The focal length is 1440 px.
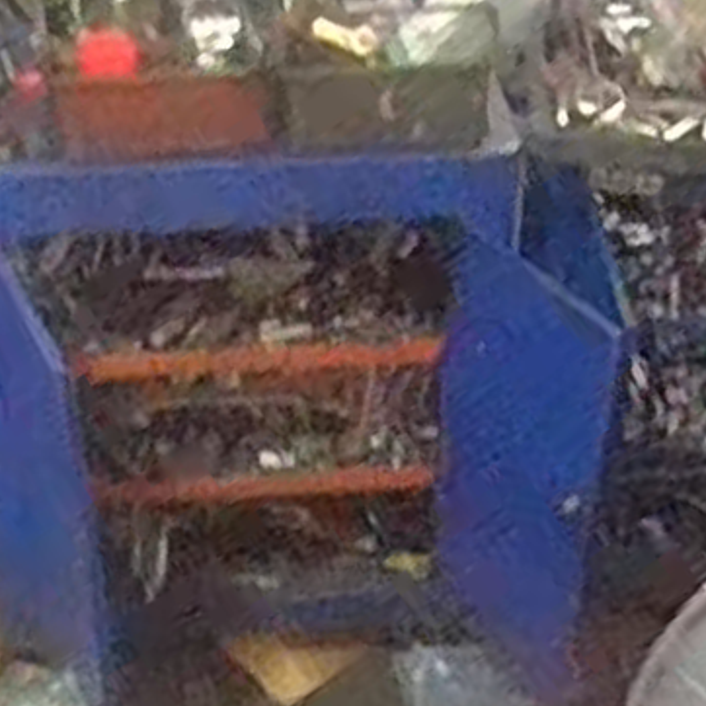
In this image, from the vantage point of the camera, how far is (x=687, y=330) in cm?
193.9

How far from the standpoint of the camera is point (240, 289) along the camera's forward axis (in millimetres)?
1787

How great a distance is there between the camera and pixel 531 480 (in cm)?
191.9

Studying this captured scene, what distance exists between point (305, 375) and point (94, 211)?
332mm

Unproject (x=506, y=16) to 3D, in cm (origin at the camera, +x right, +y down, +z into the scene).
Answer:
(16.1, -35.4, 151.7)

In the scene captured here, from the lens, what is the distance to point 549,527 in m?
1.95

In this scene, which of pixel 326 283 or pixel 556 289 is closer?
pixel 556 289

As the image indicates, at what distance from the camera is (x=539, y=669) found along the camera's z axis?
2.01 m

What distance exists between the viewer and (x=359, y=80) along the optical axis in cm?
162.0

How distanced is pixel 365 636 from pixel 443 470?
0.28m

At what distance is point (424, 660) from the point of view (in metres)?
2.04

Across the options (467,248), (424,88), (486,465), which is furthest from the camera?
(486,465)

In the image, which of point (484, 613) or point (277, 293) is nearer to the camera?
point (277, 293)

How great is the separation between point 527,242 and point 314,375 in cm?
36.5

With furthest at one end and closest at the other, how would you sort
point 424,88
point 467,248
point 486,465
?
point 486,465 > point 467,248 > point 424,88

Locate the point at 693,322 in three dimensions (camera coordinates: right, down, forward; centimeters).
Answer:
(45.2, -4.0, 192.7)

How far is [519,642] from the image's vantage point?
2.01m

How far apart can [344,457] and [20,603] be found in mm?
473

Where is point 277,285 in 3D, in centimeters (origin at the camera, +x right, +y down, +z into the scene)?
(-9.4, -8.4, 179.8)

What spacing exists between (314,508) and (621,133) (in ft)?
2.33

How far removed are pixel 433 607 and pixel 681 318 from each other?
0.52 meters

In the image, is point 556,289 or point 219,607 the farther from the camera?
point 219,607

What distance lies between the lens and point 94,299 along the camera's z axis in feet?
5.89
